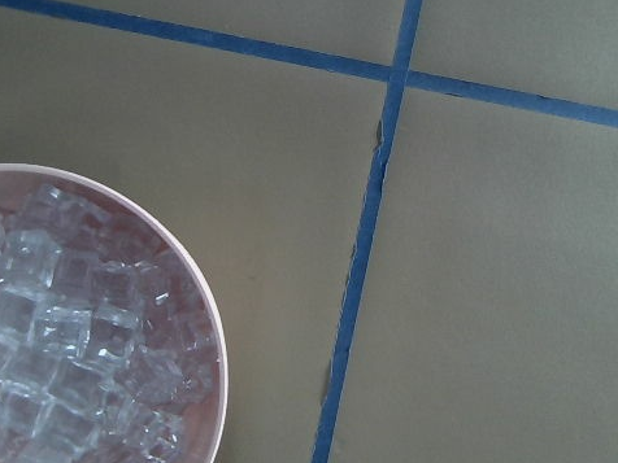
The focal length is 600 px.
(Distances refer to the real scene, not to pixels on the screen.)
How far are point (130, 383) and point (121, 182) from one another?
12.5 cm

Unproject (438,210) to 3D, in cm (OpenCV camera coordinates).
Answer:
(7.9, -1.3, 36.6)

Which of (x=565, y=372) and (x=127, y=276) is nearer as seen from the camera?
(x=127, y=276)

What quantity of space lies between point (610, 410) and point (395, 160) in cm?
20.3

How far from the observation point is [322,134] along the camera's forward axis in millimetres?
368

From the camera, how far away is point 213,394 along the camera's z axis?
0.32 metres

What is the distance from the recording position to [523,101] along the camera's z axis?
361 mm

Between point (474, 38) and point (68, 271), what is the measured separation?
0.27 m

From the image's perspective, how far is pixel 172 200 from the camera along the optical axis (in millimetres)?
373

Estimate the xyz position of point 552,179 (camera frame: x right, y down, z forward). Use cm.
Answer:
(14.9, -3.2, 36.2)

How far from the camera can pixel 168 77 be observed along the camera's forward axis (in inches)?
14.61

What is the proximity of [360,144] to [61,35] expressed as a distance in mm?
197

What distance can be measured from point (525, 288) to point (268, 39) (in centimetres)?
22.0

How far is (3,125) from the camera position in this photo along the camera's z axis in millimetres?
377

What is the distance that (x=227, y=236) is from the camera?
0.37m

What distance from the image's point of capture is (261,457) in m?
0.38

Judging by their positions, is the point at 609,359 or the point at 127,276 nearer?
the point at 127,276

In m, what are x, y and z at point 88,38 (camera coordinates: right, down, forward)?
(-0.136, -0.120, 0.373)

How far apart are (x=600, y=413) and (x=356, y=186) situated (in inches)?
8.08

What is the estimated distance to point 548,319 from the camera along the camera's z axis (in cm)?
36.6
